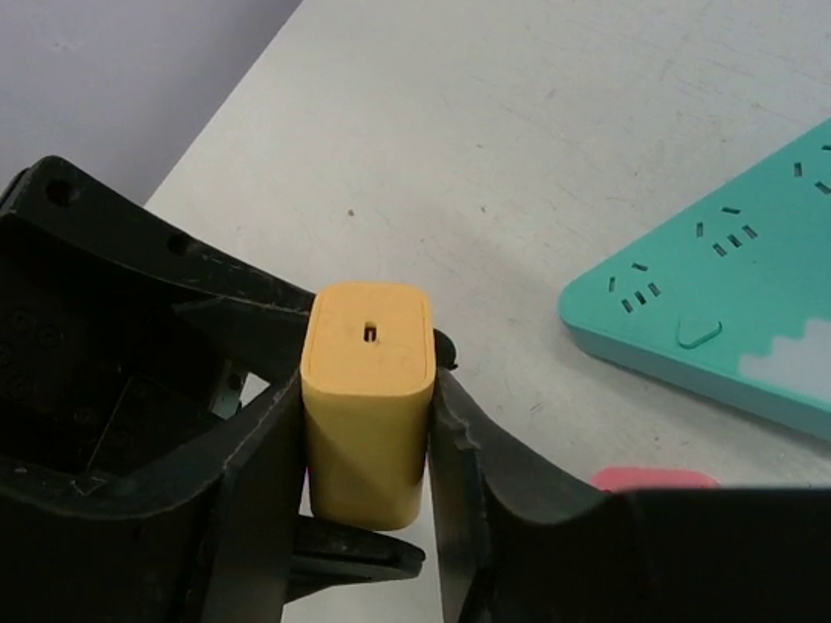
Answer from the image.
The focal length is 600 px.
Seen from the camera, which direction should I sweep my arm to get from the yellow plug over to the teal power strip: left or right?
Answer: right
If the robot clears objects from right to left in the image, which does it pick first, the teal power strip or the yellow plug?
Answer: the teal power strip
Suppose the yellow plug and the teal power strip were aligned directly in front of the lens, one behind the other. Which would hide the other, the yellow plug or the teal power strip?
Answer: the yellow plug
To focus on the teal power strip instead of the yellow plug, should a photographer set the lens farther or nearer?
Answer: farther
